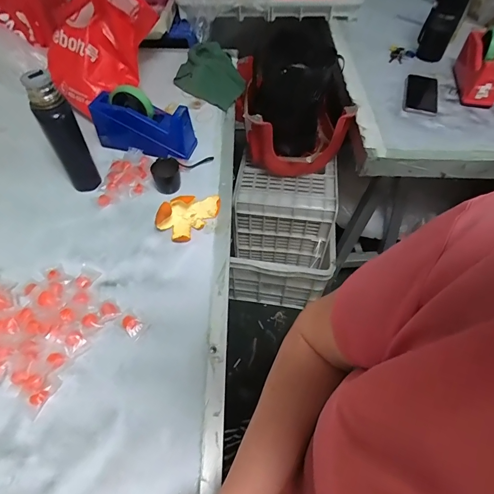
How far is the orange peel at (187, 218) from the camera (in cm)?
59.7
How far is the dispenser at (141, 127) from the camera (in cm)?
68.9
